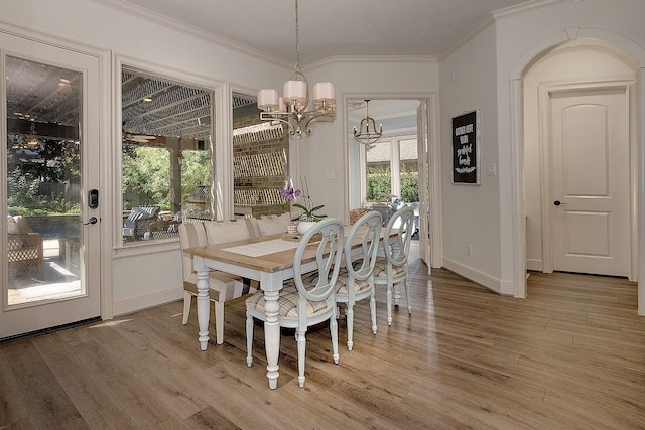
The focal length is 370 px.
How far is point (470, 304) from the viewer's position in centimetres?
336

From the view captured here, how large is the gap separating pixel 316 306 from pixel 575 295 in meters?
2.87

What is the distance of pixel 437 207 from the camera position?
4.80 metres

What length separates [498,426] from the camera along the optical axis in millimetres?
1652

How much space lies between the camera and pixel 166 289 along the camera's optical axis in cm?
355

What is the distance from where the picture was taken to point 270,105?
2.62m

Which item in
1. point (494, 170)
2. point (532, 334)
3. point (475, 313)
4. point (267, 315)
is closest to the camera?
point (267, 315)

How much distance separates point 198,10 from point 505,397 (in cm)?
372

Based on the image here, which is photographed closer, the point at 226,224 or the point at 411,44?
the point at 226,224

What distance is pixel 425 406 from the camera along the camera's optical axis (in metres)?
1.82

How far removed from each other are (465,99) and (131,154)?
3.50 metres

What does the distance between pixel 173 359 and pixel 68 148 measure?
188cm

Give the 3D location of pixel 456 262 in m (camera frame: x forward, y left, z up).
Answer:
(4.50, -1.61, -0.57)

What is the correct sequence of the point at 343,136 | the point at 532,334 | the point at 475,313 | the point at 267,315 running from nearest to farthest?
the point at 267,315 < the point at 532,334 < the point at 475,313 < the point at 343,136

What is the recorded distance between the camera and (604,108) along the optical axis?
4.14 metres

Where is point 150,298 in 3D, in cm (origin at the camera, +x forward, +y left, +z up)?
(342, 158, -77)

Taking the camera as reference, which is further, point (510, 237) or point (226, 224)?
point (510, 237)

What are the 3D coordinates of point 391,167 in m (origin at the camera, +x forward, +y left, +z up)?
(8.89, -1.65, 1.13)

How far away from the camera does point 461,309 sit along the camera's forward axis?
3217 mm

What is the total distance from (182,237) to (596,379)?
2.78 m

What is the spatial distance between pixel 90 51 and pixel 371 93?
2992 mm

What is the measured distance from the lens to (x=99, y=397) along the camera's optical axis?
6.36 ft
